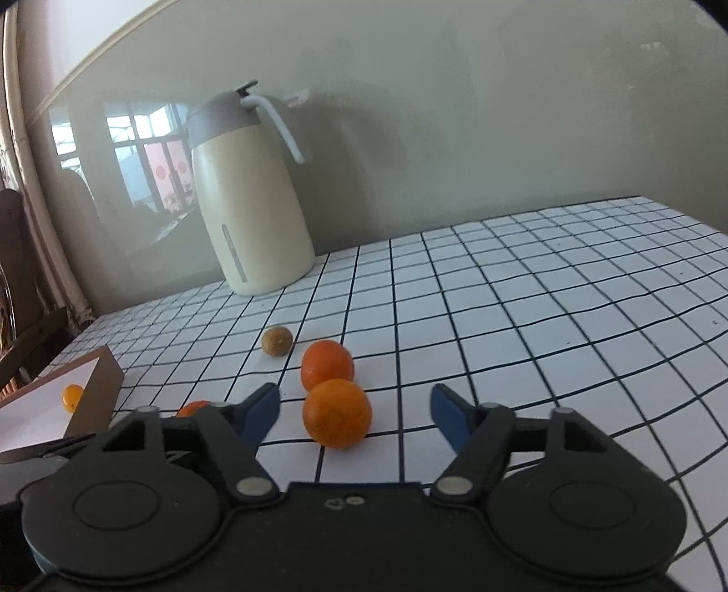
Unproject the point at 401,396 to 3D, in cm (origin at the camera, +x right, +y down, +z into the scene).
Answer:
(2.9, 5.5, 21.3)

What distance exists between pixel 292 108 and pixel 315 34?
129 mm

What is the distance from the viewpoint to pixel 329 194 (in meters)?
0.500

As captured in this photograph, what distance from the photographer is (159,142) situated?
471 mm

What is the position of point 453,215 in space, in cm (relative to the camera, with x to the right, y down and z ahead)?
(15.0, -14.6, 49.8)

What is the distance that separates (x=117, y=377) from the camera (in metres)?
0.312

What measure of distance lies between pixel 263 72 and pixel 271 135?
12.5 cm

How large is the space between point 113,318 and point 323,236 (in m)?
0.462

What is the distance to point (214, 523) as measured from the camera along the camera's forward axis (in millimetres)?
44

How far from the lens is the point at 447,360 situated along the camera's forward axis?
0.230m

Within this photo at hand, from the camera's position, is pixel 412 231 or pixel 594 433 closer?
pixel 594 433

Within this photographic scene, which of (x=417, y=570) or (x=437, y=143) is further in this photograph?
(x=437, y=143)

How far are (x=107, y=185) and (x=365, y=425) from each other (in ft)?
2.216

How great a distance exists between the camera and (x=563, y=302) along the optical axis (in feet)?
0.807

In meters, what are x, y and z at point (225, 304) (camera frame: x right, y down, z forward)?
(-0.179, -0.007, 0.440)

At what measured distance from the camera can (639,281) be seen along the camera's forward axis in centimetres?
23.1

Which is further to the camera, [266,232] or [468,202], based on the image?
[468,202]

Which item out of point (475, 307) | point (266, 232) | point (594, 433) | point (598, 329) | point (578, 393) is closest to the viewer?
point (594, 433)

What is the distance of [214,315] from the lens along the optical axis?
422mm

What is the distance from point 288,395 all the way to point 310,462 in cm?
7.0

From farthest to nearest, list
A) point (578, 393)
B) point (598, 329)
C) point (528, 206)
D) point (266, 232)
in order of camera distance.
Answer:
point (528, 206), point (266, 232), point (598, 329), point (578, 393)

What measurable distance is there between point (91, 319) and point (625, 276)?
97.3 cm

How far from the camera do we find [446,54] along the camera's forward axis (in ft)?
1.256
